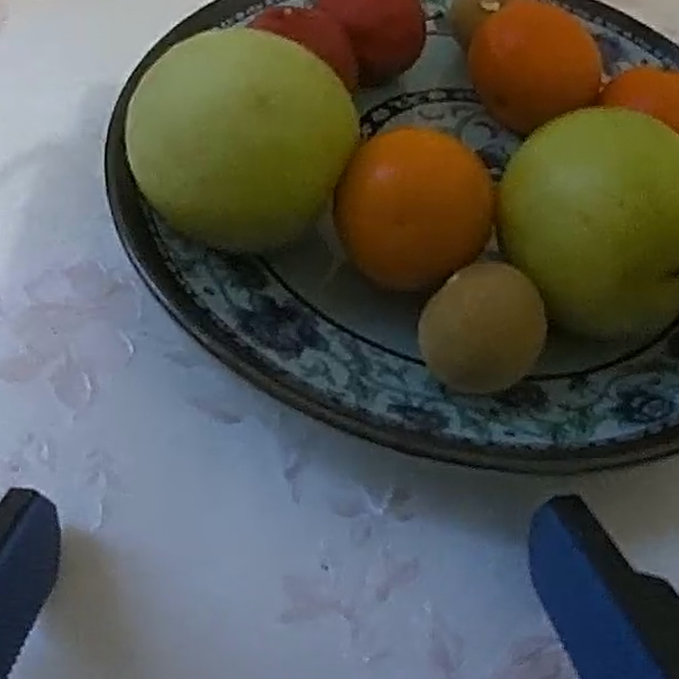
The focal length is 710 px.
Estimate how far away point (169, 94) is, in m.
0.119
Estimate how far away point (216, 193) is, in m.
0.122
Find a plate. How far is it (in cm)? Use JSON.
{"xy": [297, 322], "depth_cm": 13.8}
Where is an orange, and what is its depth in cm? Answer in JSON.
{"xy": [412, 204], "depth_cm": 12.2}
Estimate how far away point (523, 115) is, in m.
0.166
